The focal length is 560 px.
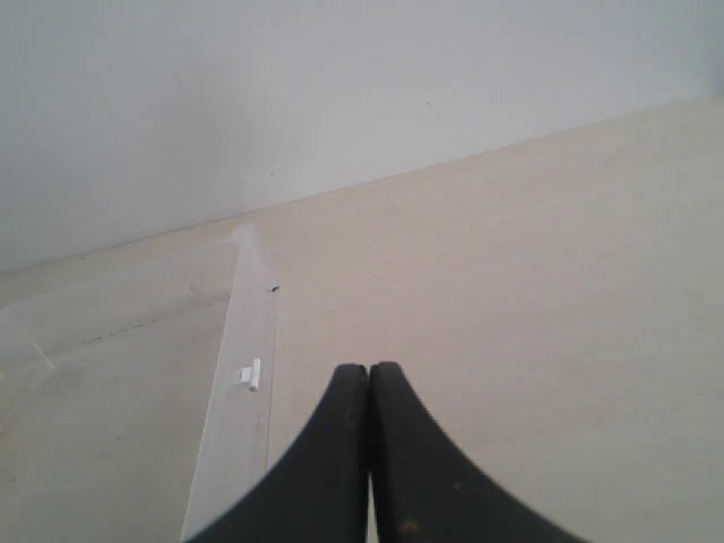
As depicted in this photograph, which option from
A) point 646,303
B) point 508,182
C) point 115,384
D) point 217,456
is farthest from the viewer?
point 508,182

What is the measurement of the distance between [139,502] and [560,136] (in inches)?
22.60

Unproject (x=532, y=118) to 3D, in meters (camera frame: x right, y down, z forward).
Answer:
(0.204, -0.156, 0.667)

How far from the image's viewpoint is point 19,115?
2.079 feet

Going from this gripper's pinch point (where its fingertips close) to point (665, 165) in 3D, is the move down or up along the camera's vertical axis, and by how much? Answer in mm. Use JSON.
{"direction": "up", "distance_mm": 115}

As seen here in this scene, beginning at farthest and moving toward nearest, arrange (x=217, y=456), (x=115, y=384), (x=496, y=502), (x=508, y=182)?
(x=508, y=182) > (x=115, y=384) > (x=217, y=456) > (x=496, y=502)

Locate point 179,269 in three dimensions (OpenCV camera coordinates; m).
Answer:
(-0.167, 0.019, 0.516)

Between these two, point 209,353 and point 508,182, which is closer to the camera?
point 209,353

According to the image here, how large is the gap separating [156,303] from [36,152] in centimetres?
28.1

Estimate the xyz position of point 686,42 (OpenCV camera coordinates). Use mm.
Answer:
(359, -228, 621)

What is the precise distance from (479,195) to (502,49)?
164 millimetres

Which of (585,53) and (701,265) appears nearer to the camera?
(701,265)

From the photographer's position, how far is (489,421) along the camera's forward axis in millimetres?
343

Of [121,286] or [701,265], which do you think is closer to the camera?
[701,265]

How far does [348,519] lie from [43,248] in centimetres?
79.7

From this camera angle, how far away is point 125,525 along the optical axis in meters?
0.350

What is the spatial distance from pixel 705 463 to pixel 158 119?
600 millimetres

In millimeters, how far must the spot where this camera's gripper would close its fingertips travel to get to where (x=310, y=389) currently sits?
297

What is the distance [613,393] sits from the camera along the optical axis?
33.8cm

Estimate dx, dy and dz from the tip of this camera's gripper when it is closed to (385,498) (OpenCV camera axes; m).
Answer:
(0.002, 0.004, -0.035)

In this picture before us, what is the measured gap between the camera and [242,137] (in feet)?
2.176

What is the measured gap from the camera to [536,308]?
420mm

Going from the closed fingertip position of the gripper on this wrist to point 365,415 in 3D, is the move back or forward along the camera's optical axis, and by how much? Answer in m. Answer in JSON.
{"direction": "back", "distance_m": 0.023}

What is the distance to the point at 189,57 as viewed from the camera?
602 mm

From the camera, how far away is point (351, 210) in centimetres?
64.7

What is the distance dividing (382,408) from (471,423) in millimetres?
270

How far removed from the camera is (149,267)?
511 millimetres
